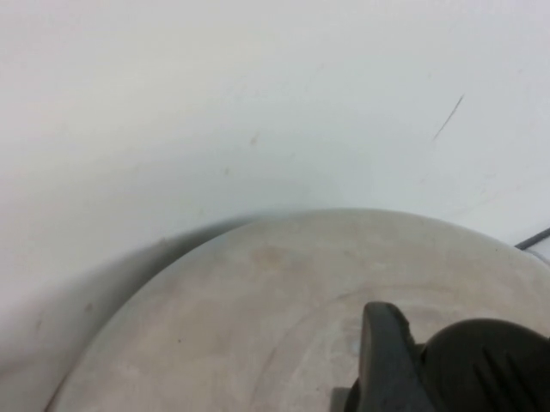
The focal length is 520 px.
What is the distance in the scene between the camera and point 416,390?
0.08 meters

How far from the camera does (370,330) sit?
0.324 ft

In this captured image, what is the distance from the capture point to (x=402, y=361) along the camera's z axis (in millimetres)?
85

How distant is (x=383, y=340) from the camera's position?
93 mm

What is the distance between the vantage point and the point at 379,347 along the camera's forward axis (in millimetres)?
90
